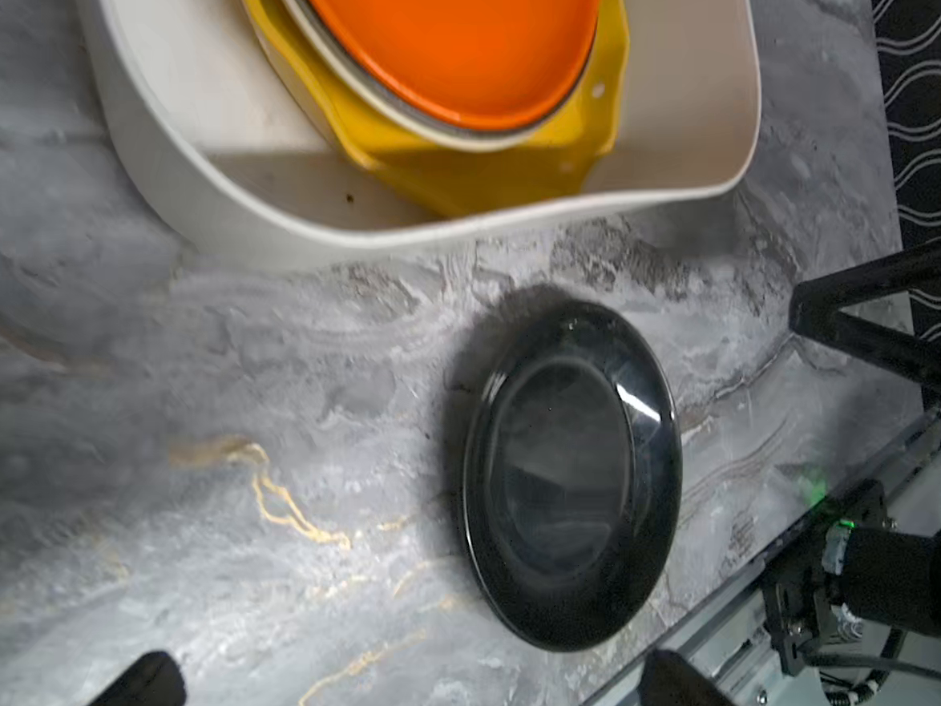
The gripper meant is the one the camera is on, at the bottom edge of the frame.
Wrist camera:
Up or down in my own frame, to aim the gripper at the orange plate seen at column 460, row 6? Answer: up
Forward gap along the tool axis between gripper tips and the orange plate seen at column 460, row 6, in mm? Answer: 180
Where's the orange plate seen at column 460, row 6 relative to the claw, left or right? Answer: right
